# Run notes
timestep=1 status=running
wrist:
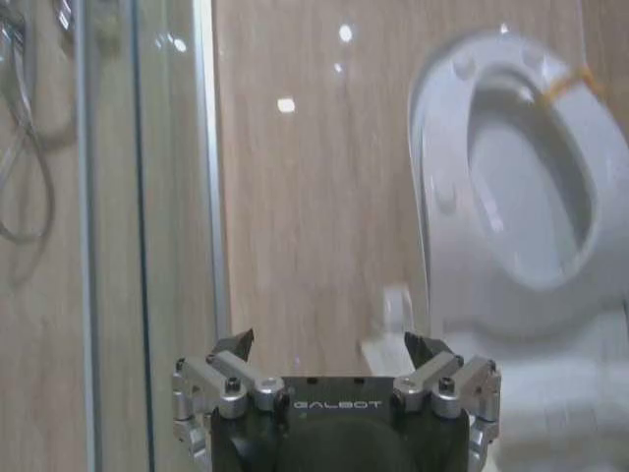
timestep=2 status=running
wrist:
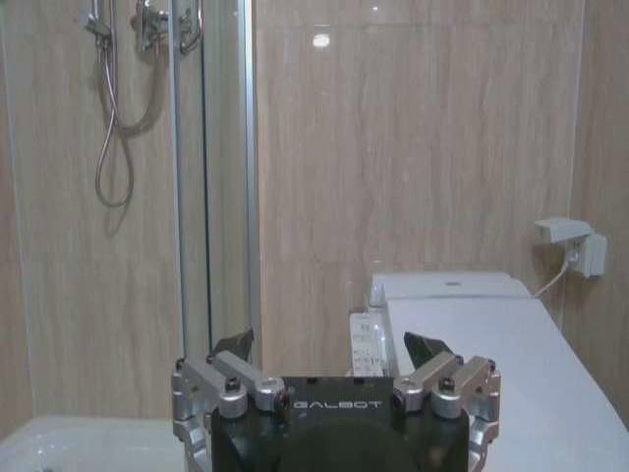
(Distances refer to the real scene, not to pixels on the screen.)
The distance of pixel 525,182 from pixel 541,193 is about 5.4 cm.
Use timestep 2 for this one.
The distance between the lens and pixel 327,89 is 97.4 cm.
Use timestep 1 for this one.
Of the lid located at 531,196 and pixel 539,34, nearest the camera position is the lid located at 531,196.
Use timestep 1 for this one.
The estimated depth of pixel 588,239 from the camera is 49.8 cm.
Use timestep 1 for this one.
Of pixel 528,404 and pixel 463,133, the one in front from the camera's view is pixel 528,404.
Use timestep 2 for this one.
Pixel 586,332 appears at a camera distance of 92.4 cm.
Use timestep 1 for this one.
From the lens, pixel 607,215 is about 48.8 cm away.
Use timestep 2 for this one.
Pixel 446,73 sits 95.3 cm from the camera.
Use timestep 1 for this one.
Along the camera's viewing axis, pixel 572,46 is 83.9 cm out.
